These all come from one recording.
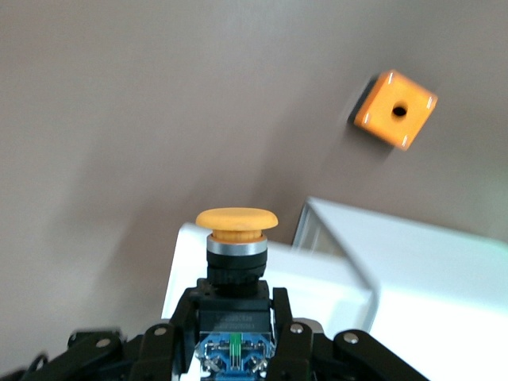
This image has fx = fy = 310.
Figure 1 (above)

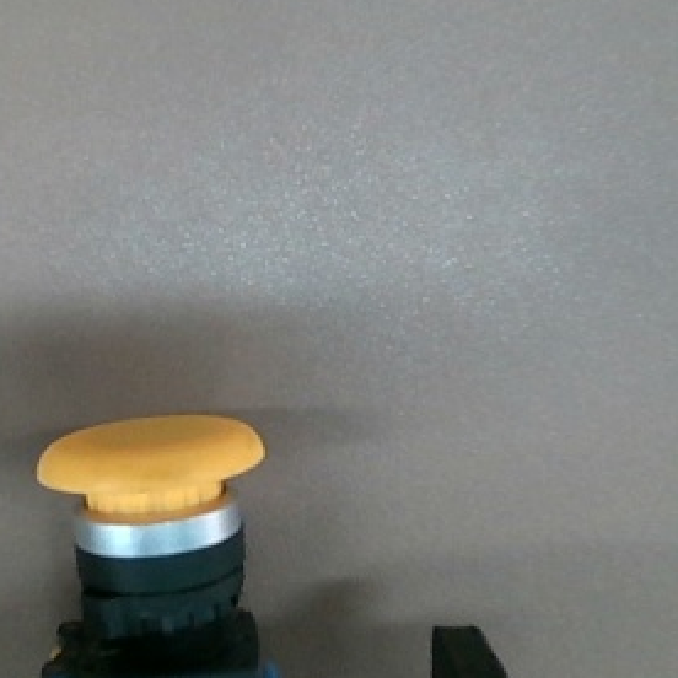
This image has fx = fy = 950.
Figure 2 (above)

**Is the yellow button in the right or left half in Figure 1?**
right

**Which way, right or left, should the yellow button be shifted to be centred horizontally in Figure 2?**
right

